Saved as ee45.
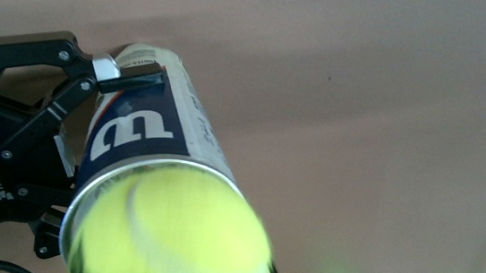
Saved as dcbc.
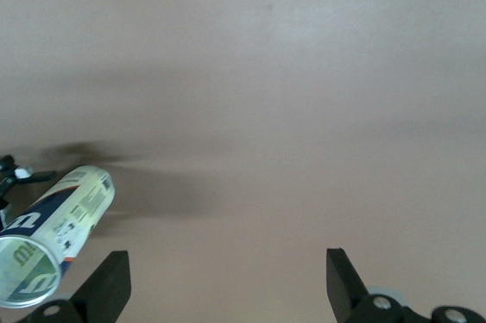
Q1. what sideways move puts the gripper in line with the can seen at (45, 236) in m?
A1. Left: 0.186 metres

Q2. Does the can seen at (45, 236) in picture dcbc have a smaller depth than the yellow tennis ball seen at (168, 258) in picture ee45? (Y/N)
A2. N

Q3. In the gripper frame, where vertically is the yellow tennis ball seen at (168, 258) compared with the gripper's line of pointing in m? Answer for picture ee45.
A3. Up: 0.032 metres

